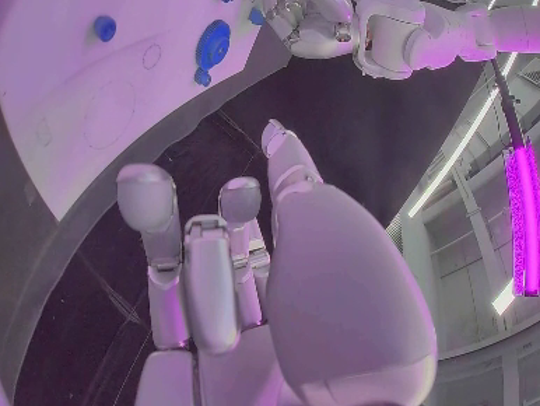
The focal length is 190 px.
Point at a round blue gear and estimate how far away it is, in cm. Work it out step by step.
Pixel: (214, 42)
Edge pixels: (204, 69), (223, 21)
Size in the image = sqrt((223 - 204)**2 + (69 - 21)**2) = 52 px
Actual size ~ 5.9 cm
Depth = focal length * actual size / size in the image = 190 * 5.9 / 52 = 21.6 cm
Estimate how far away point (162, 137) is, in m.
0.245
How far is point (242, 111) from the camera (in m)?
0.830
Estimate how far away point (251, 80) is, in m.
0.465
